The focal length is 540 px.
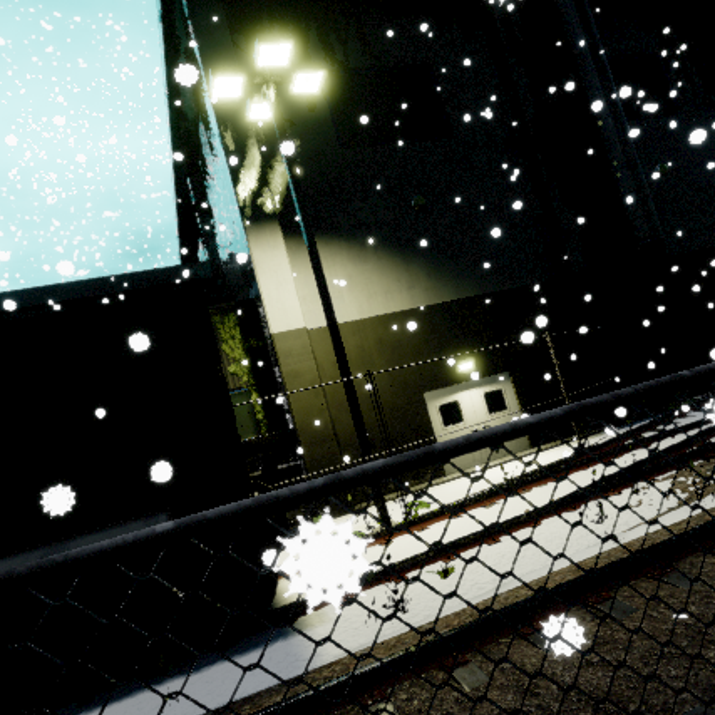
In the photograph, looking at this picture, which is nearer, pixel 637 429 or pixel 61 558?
pixel 61 558

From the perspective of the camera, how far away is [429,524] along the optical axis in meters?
9.17

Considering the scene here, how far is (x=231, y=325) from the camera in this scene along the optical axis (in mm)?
16050

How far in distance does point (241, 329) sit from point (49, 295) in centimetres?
1060

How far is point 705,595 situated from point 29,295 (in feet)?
77.8

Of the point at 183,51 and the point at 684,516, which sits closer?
the point at 684,516

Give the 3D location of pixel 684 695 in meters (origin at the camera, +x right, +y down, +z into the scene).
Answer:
(1.96, 2.03, 3.15)

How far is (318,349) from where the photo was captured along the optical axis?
14957 millimetres

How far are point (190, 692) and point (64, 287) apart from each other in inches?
811

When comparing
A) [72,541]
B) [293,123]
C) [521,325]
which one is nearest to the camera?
[72,541]

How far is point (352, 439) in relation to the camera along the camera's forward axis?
14.7 metres

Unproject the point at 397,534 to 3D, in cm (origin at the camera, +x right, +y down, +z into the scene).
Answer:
(67, 301, 896)

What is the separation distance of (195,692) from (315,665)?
1.17 metres

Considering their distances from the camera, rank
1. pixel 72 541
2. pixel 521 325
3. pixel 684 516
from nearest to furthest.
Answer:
1. pixel 72 541
2. pixel 684 516
3. pixel 521 325

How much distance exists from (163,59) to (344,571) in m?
20.9

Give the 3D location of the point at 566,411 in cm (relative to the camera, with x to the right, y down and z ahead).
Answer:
(48, 13, 124)

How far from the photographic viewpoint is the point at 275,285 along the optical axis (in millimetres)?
14429

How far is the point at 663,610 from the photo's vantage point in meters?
4.24

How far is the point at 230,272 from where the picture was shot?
882 inches

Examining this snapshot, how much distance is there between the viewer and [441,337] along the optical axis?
16.1m

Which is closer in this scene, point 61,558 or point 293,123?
point 61,558

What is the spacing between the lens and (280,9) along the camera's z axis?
54.4 ft

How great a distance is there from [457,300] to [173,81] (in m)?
12.3
